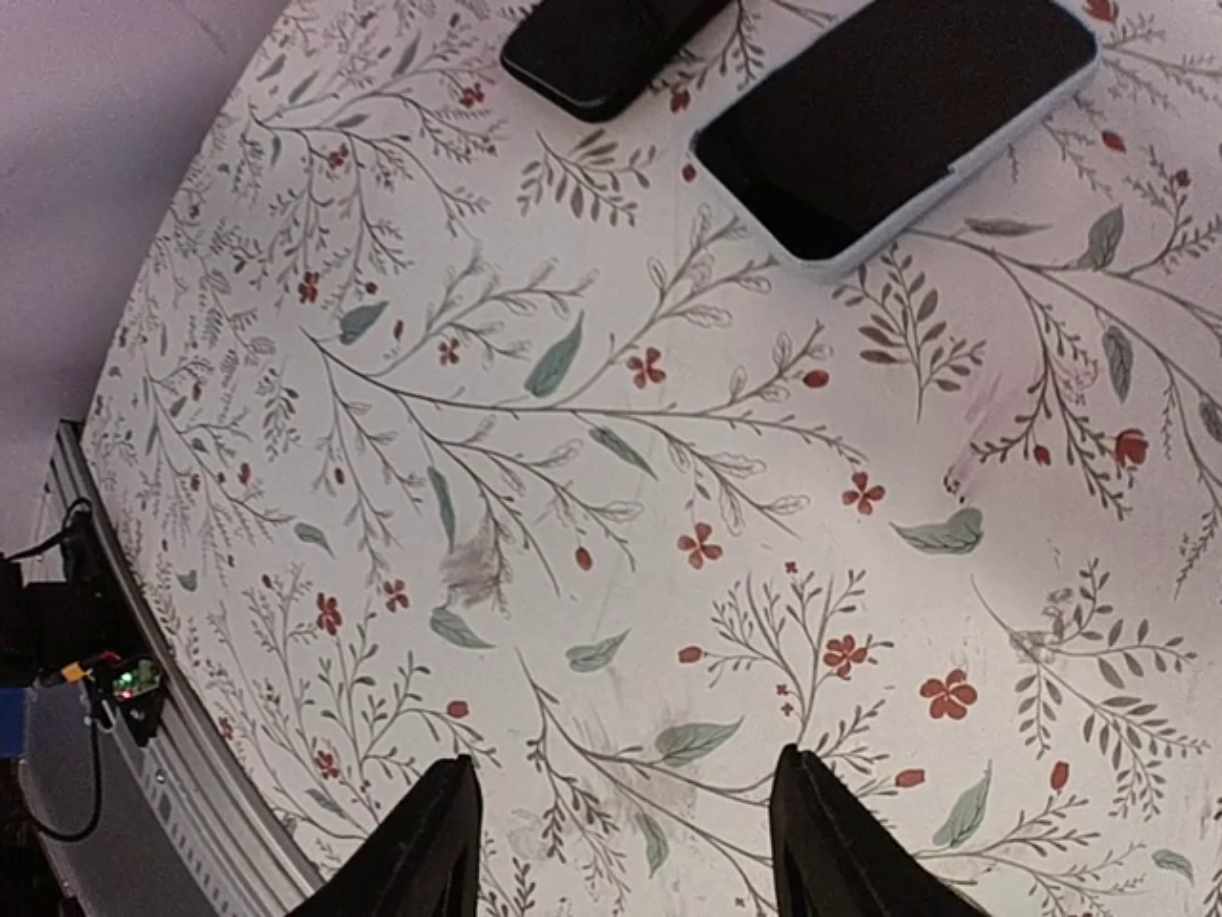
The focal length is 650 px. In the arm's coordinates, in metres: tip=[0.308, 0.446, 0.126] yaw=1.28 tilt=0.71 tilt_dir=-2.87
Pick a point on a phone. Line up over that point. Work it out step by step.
Phone: pixel (913, 90)
Going straight down, the gripper lands at: (769, 665)
Offset right in the picture: about 0.067 m
Offset up in the picture: about 0.181 m
Picture right, in the arm's axes = (cos(yaw), sin(yaw)) = (cos(1.28), sin(1.28)) = (0.287, 0.958)
Picture up, in the arm's axes = (-sin(yaw), cos(yaw)) = (-0.958, 0.287)
Move = offset right * picture right + offset up * picture up = 0.067 * (0.287, 0.958) + 0.181 * (-0.958, 0.287) = (-0.154, 0.116) m
Goal = tip + move = (0.308, 0.446) + (-0.154, 0.116) = (0.154, 0.562) m
Distance to move = sqrt((-0.154)^2 + 0.116^2) = 0.193 m
Lined up before the move (within 0.02 m)? 0.193 >= 0.02, so no
